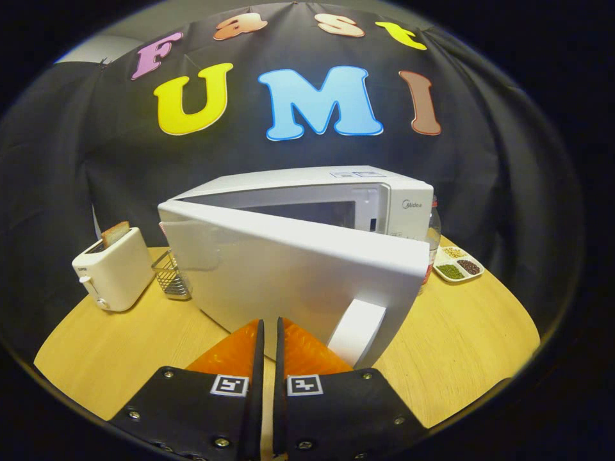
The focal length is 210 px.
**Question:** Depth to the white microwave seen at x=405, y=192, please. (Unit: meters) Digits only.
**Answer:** 0.265

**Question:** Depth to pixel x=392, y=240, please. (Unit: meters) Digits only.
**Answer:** 0.121

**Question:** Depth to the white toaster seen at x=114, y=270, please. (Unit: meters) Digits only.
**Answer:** 0.299

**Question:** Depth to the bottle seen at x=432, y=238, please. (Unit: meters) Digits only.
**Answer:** 0.333

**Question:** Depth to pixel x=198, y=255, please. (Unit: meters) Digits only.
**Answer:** 0.223

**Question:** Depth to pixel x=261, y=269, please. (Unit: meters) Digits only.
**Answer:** 0.163

